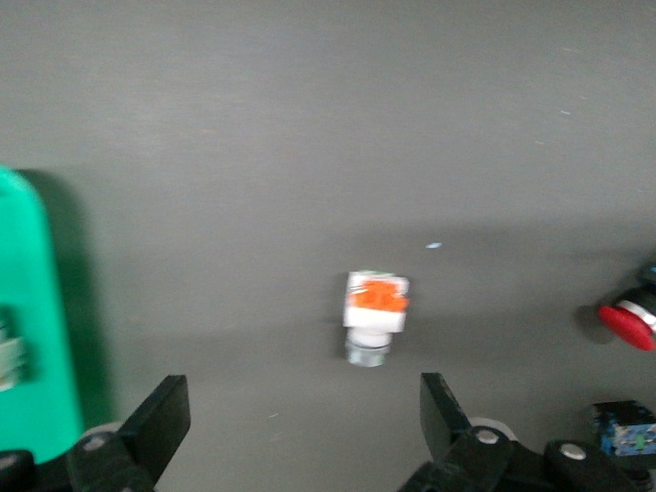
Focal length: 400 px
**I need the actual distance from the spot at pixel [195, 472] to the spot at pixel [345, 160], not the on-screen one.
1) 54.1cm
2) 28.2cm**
2

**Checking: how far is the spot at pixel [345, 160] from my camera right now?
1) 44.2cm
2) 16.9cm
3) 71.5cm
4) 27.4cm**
4

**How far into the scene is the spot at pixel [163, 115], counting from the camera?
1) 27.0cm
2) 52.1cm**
1

